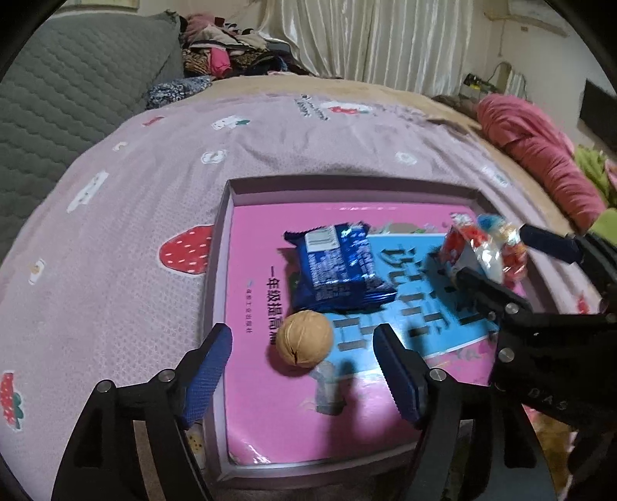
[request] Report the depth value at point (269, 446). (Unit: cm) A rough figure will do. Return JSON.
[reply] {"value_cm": 10}
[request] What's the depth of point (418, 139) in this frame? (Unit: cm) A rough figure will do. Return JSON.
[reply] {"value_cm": 37}
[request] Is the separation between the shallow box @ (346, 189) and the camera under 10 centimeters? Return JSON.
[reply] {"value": false}
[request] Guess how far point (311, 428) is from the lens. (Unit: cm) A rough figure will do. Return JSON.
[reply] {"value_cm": 11}
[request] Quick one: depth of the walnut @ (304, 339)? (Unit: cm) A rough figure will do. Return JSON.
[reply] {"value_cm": 12}
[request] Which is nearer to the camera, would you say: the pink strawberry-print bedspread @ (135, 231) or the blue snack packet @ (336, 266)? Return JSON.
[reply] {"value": "blue snack packet"}
